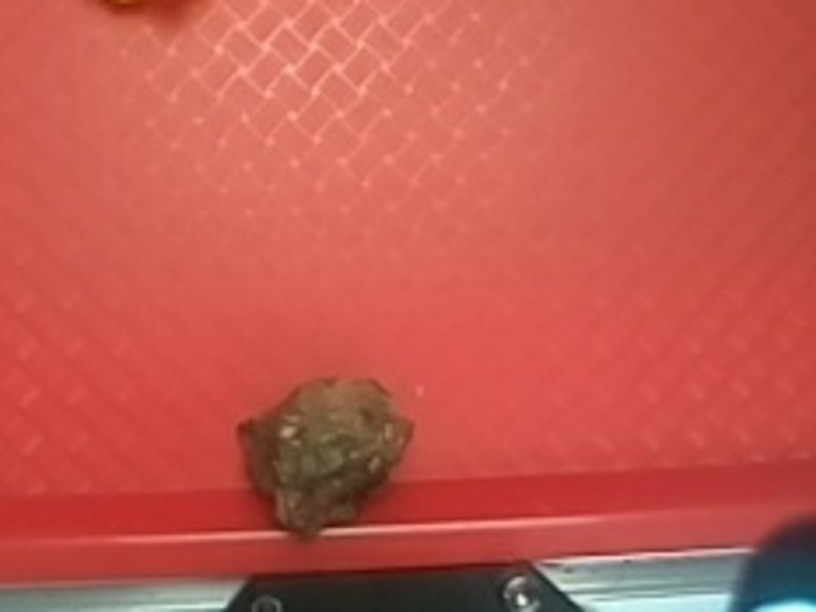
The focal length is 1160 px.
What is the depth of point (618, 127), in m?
0.284
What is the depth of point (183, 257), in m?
0.280
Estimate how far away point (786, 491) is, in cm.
27.5
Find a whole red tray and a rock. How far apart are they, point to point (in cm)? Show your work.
Whole red tray: at (302, 540), depth ≈ 26.3 cm
Rock: at (323, 452), depth ≈ 25.1 cm
Offset across the image ≈ 2.2 cm
Depth offset = 26.3 − 25.1 = 1.2 cm
Straight-line distance = √(offset across the image² + depth offset²) = √(2.2² + 1.2²) = 2.5 cm
